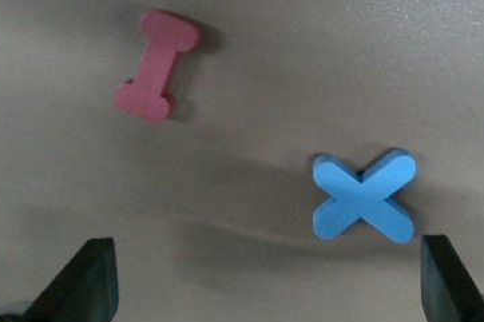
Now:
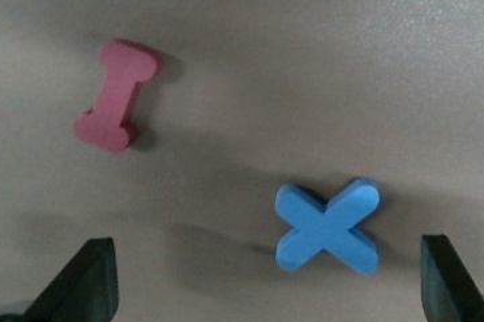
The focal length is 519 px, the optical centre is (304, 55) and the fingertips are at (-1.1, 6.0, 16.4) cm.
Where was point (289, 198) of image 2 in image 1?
[326, 167]
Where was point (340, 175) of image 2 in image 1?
[376, 146]
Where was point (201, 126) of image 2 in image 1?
[238, 97]
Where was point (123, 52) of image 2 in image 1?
[164, 22]
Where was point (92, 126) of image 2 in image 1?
[133, 95]
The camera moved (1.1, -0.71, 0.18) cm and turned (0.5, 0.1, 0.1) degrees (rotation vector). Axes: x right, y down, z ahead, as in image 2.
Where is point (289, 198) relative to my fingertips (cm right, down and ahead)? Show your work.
Same point in image 1: (326, 167)
Lens distortion: small
Corrected for the turn = (326, 167) rotated by (-0.5, -0.1, -0.1) degrees = (325, 172)
Shift in x = 325 - 289 = 36 px
Pixels from centre = 325 - 304 = 21 px
Depth = (focal length * move right - pixels from centre * move ahead) / shift = (519 * 1.1 - 21 * 0.18) / 36 = (570.9 - 3.78) / 36 = 567.12 / 36 = 15.8 cm
Right of the camera = (x - centre x) * depth / focal length = (289 - 304) * 15.8 / 519 = -0.5 cm
Down from the camera = (y - centre y) * depth / focal length = (198 - 55) * 15.8 / 519 = 4.4 cm
Offset = (right, down, depth) - fingertips = (-0.5, 4.4, 15.8) - (-1.1, 6.0, 16.4) = (0.6, -1.6, -0.6) cm
Would closing now pinch that exact spot? maybe
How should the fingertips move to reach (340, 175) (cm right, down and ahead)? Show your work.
Same point in image 1: (376, 146)
Lens distortion: small
Corrected for the turn = (376, 146) rotated by (-0.5, -0.1, -0.1) degrees = (375, 151)
Shift in x = 375 - 340 = 35 px
Pixels from centre = 375 - 304 = 71 px
Depth = (focal length * move right - pixels from centre * move ahead) / shift = (519 * 1.1 - 71 * 0.18) / 35 = (570.9 - 12.78) / 35 = 558.12 / 35 = 15.9 cm
Right of the camera = (x - centre x) * depth / focal length = (340 - 304) * 15.9 / 519 = 1.1 cm
Down from the camera = (y - centre y) * depth / focal length = (175 - 55) * 15.9 / 519 = 3.7 cm
Offset = (right, down, depth) - fingertips = (1.1, 3.7, 15.9) - (-1.1, 6.0, 16.4) = (2.2, -2.3, -0.5) cm
Would closing now pinch that exact spot? no
